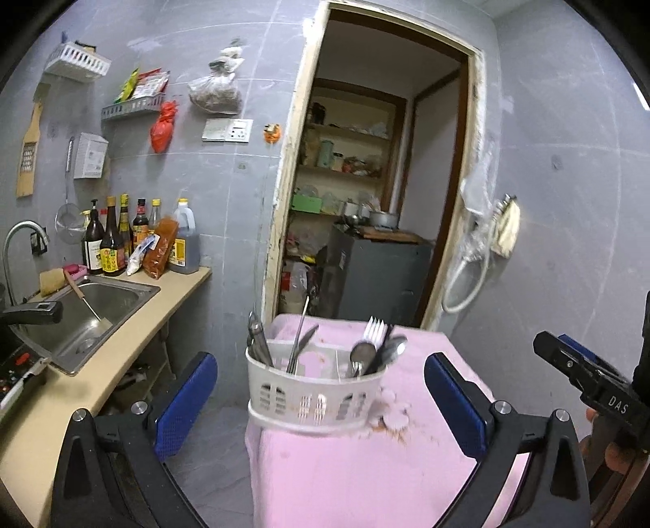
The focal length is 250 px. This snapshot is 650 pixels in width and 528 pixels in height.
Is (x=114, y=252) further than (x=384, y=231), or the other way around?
(x=384, y=231)

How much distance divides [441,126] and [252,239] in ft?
4.546

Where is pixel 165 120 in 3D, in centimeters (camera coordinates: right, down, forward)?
(-53.3, -55.9, 59.4)

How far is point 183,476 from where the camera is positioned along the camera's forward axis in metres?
0.664

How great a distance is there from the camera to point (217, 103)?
58.7 centimetres

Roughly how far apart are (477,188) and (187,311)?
4.045 ft

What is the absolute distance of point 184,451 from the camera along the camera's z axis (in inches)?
30.90

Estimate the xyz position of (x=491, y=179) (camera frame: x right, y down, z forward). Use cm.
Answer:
(69.7, -42.6, 79.0)

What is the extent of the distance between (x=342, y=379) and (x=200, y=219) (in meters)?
0.731

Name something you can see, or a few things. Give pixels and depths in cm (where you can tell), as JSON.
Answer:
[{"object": "pan handle", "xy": [33, 313]}, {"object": "knife", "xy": [303, 345], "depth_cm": 34.8}, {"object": "white fork", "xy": [376, 330], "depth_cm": 35.0}, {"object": "open doorway", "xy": [366, 203], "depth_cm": 203.5}, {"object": "beige counter", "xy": [122, 358], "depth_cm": 35.0}, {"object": "white slotted utensil caddy", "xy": [313, 394], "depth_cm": 28.9}]

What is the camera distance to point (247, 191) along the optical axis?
0.779 m

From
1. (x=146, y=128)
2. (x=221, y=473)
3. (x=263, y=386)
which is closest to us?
(x=263, y=386)

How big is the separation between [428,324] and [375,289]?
37.7 cm

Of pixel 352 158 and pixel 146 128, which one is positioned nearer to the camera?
pixel 146 128

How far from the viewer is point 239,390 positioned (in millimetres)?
1075

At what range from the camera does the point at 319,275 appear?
1891 millimetres

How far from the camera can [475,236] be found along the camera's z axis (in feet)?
2.536

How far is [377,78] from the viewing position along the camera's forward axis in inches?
61.63
